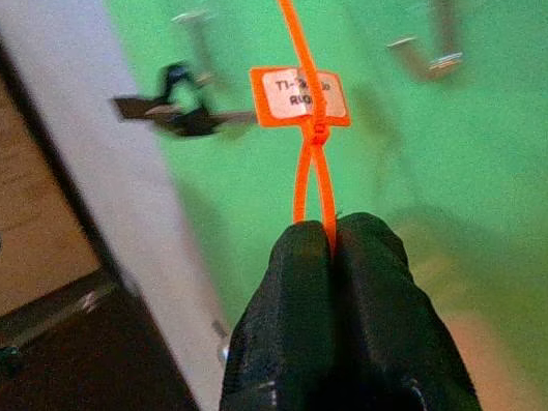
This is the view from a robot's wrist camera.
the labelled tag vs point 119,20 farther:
point 119,20
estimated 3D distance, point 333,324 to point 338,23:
84 mm
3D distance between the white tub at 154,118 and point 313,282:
no white tub in view
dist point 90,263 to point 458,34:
649 mm
